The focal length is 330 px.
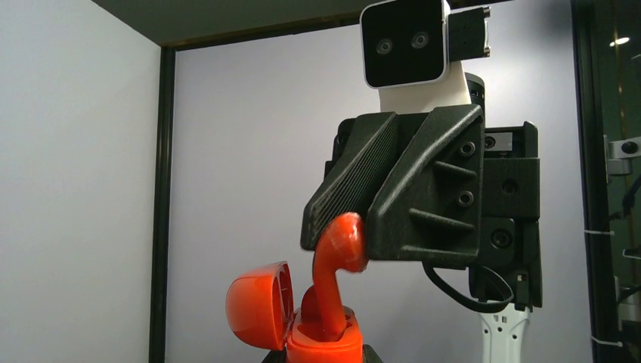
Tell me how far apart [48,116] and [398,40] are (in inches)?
28.70

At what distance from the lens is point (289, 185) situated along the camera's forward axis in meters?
0.826

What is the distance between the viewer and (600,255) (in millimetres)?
619

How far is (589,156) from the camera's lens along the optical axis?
63.9 cm

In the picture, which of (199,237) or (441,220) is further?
(199,237)

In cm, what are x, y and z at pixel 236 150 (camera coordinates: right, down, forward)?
(-23.2, -9.1, 87.5)

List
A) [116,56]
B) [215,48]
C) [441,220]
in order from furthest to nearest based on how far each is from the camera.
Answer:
[215,48], [116,56], [441,220]

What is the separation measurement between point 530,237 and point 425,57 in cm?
9.7

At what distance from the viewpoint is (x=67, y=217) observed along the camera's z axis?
658 mm

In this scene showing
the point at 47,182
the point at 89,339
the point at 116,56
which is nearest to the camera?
the point at 47,182

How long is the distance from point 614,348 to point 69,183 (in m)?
1.099

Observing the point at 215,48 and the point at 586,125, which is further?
the point at 215,48

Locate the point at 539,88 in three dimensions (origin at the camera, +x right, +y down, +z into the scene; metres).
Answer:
(0.457, -0.203, 0.689)

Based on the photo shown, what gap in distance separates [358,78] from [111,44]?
59.1 cm

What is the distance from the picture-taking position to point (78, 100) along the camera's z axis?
684 mm

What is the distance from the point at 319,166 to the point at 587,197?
0.559 metres

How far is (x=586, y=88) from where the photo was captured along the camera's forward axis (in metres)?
0.652

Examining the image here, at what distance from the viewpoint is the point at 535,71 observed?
694 millimetres

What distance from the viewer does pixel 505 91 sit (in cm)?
70.7

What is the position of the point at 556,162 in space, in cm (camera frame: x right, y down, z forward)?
(47.9, -4.5, 66.9)

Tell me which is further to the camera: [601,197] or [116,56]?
[116,56]

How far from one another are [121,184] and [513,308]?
2.755 ft

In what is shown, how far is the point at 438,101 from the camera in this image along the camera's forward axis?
0.556ft
